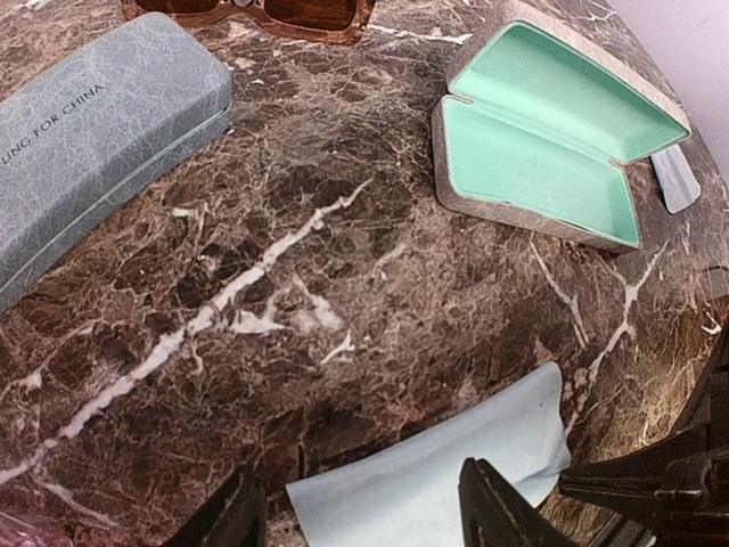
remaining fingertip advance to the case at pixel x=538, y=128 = 164 millimeters
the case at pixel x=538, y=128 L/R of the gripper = Right
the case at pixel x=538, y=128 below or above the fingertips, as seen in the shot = Above
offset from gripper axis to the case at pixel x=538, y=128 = Right 108 millimeters; up 84 millimeters
